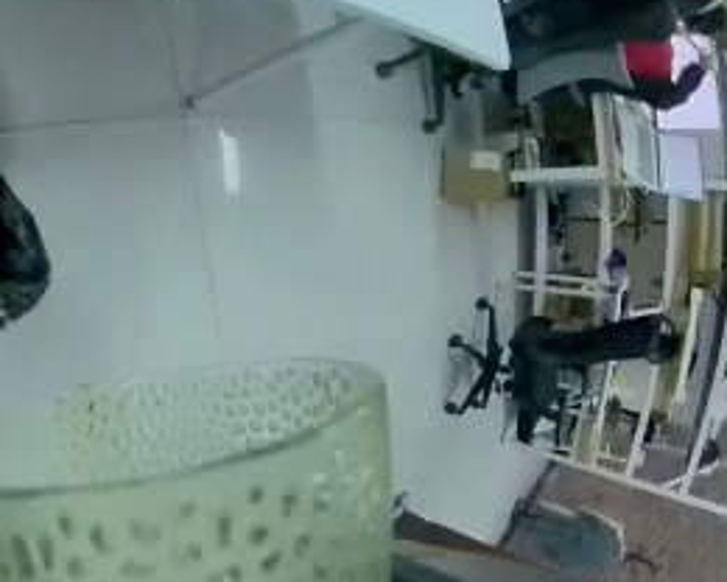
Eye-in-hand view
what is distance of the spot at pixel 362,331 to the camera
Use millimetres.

1739 mm

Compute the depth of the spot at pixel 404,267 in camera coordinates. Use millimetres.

1945 mm

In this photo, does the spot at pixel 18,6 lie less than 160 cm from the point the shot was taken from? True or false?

True

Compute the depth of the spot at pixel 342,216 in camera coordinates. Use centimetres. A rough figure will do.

158 cm

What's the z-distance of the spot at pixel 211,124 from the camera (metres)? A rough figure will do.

1.11 m

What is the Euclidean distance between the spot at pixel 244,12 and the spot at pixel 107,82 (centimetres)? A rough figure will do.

55 cm

